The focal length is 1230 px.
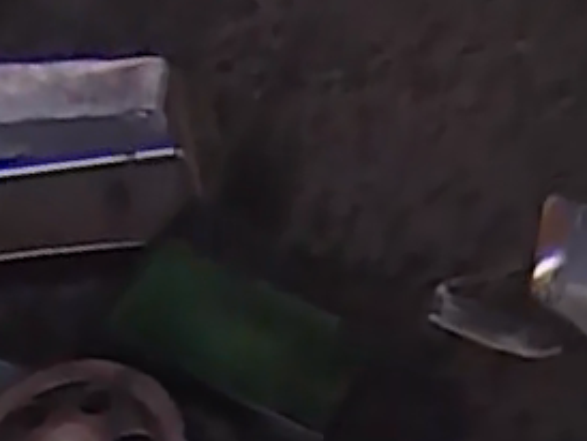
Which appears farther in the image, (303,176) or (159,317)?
(303,176)

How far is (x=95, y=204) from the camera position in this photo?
889mm

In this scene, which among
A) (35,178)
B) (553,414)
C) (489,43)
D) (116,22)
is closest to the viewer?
(553,414)

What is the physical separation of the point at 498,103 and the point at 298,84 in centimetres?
17.4

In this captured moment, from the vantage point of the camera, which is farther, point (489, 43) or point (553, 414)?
point (489, 43)

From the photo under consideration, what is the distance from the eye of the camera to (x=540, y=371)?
0.730 meters

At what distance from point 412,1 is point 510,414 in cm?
54.5

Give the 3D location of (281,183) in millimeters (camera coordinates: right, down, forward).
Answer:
(-9, -29, 956)

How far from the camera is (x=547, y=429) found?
738 mm

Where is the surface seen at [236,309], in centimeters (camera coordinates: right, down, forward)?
(-3.4, 5.3, 74.1)

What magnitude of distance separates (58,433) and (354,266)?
29.2 centimetres

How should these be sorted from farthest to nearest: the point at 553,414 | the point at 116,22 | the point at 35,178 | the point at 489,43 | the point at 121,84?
the point at 116,22
the point at 489,43
the point at 121,84
the point at 35,178
the point at 553,414

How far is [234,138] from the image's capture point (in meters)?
1.004

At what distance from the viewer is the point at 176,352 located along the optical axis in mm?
750

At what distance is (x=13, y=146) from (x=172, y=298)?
0.862ft

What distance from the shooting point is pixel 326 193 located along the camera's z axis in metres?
0.935

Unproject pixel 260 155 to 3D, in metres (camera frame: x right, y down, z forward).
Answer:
(-0.027, -0.052, 0.979)

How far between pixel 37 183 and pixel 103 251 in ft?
0.414

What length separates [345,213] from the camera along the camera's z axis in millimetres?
922

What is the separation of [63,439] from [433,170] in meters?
0.432

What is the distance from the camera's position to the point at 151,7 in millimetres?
1386

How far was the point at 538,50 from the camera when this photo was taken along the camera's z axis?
1.124m

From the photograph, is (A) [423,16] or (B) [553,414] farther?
(A) [423,16]
